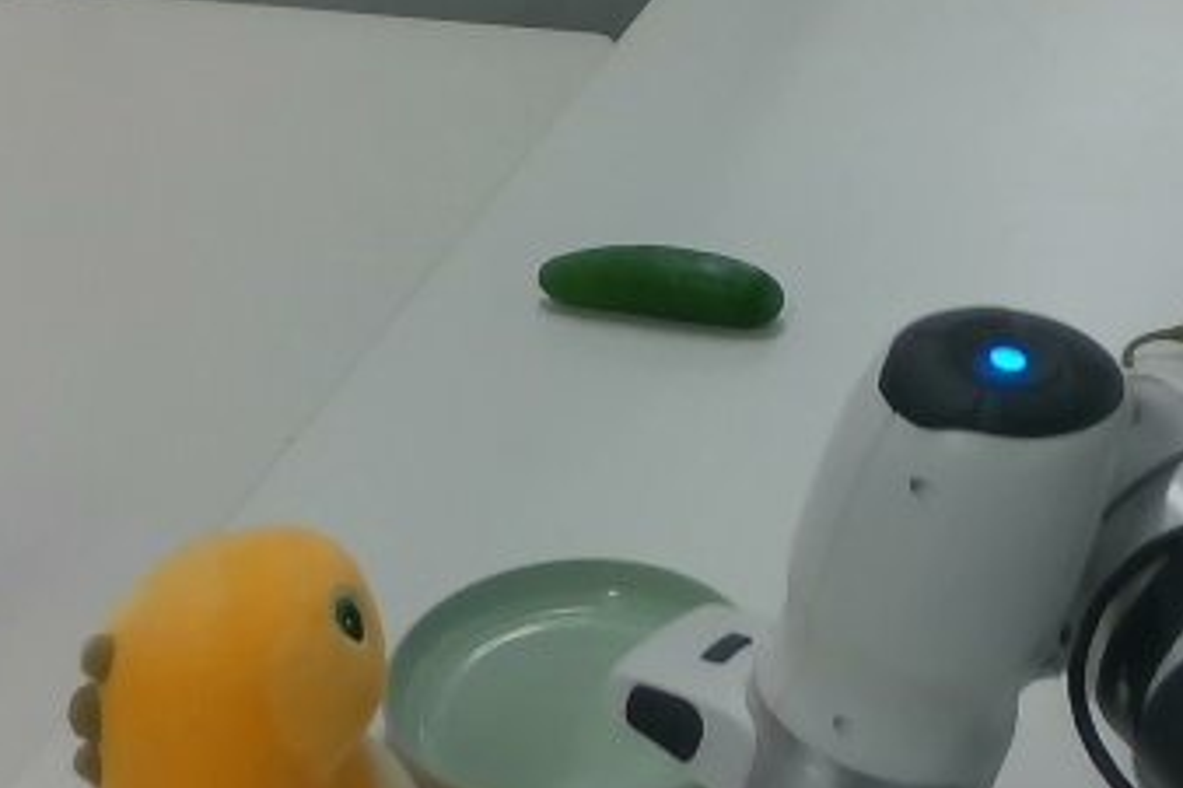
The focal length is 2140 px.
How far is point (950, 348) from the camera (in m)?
0.622
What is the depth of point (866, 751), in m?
0.653
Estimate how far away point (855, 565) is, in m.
0.628
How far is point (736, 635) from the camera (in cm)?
72.9
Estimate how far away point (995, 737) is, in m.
0.663
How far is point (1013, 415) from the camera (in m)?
0.601
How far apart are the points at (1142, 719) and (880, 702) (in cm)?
8.1
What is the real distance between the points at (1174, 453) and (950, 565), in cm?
9.9
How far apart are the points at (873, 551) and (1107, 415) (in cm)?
7.7
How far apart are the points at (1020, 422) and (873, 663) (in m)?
0.088
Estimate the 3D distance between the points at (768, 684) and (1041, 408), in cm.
13.1
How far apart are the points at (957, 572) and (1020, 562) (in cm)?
1.8
